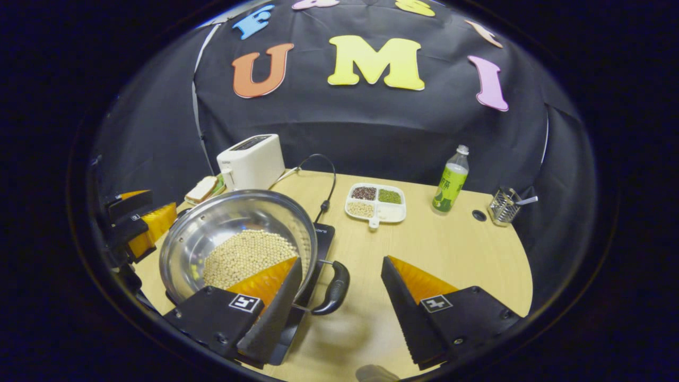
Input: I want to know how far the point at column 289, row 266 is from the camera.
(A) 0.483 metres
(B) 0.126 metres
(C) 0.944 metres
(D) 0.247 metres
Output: B
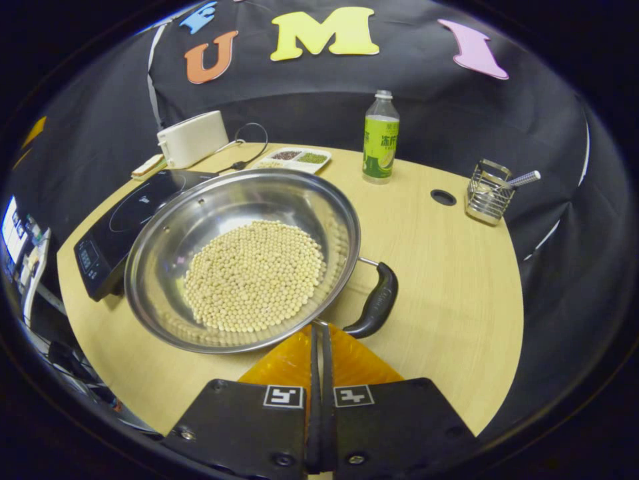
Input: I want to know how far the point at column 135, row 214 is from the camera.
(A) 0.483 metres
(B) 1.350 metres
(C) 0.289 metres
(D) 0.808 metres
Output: C
